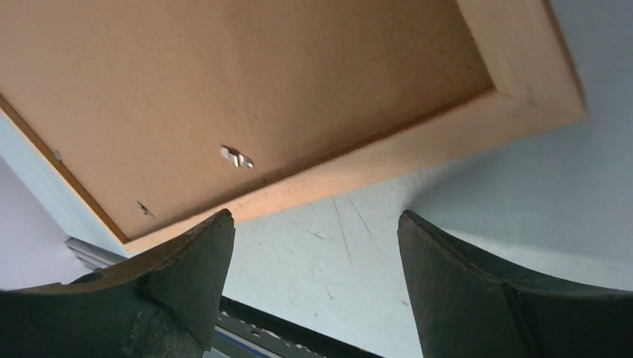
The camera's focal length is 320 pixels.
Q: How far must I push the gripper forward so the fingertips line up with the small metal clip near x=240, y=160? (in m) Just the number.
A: 0.044
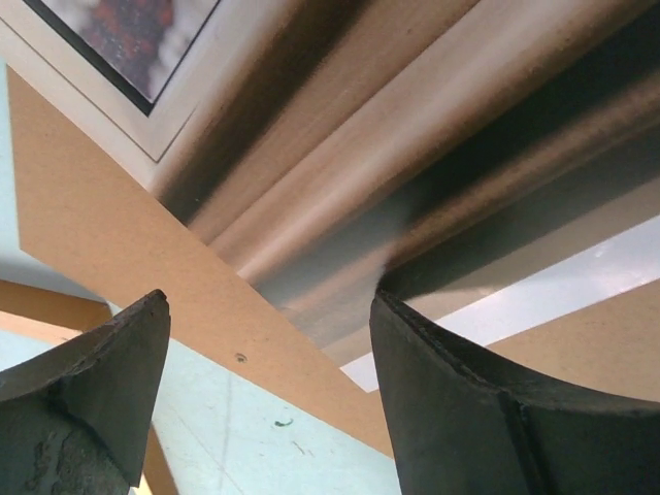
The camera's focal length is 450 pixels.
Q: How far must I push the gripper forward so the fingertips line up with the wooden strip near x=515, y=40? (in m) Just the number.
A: 0.018
